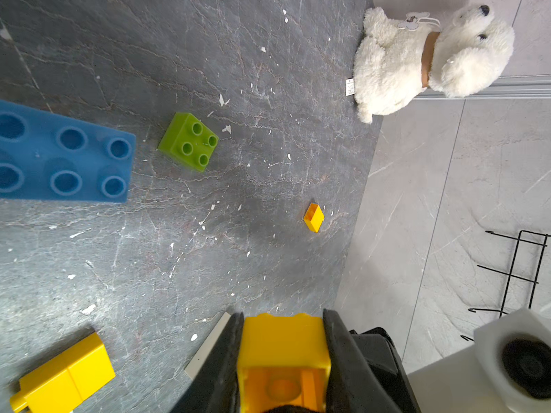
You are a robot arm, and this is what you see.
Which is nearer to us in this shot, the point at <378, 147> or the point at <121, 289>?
the point at <121, 289>
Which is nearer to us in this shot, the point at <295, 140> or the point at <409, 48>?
the point at <295, 140>
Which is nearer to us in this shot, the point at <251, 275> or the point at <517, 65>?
the point at <251, 275>
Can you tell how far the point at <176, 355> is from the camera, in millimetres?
235 millimeters
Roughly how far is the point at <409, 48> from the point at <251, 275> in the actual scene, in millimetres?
417 millimeters
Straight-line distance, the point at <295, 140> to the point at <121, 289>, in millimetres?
243 millimeters
